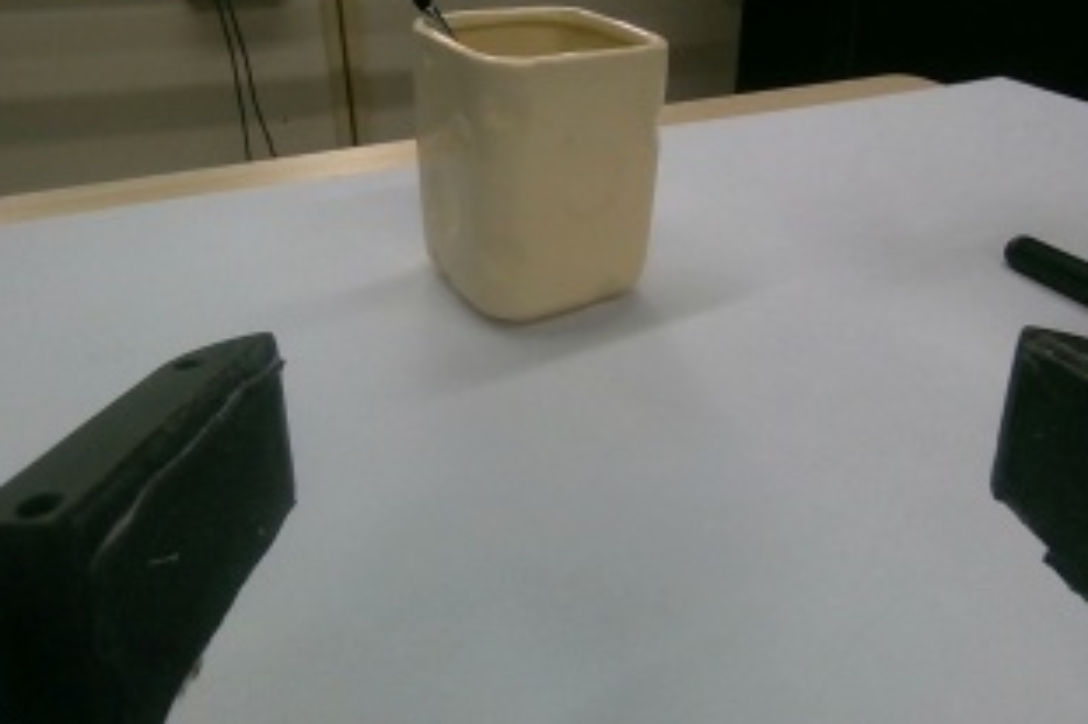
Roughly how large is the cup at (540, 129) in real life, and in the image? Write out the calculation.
Actual size ≈ 13.5 cm
Edge pixels: (540, 8), (540, 316)
Size in the image = 316 - 8 = 308 px
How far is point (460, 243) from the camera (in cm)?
30.2
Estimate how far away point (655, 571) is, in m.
0.21
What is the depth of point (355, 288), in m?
0.33
